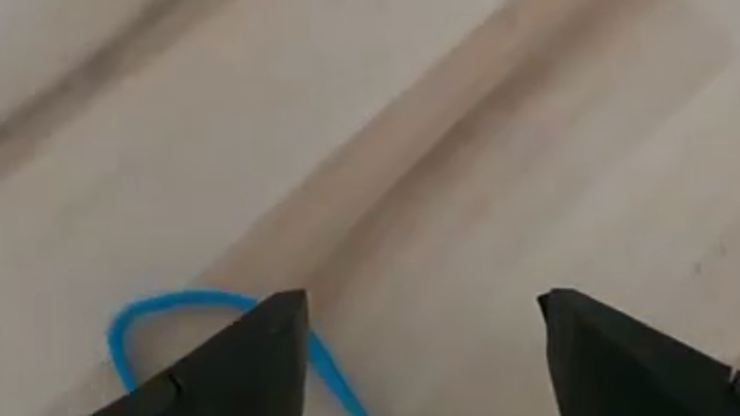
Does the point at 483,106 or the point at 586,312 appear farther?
the point at 483,106

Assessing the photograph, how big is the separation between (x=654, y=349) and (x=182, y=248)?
0.096 meters

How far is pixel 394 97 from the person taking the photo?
5.92 inches

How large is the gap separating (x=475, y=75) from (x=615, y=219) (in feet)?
0.148

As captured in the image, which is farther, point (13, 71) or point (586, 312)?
point (13, 71)

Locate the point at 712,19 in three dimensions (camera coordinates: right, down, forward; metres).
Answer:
(0.082, -0.045, 0.158)

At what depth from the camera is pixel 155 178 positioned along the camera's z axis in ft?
0.473

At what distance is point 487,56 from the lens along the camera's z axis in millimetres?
153

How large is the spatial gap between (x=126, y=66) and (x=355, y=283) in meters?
0.070

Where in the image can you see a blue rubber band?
(349, 402)

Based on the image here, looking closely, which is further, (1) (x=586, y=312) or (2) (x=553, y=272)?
(2) (x=553, y=272)

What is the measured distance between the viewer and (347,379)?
0.456 feet

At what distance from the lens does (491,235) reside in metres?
0.146

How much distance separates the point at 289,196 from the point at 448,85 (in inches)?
1.73

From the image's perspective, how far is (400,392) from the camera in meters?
0.139

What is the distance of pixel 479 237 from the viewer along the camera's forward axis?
0.478 feet

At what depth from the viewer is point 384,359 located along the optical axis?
5.52 inches

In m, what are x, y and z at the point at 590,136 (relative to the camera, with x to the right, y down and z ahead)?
(0.050, -0.016, 0.151)
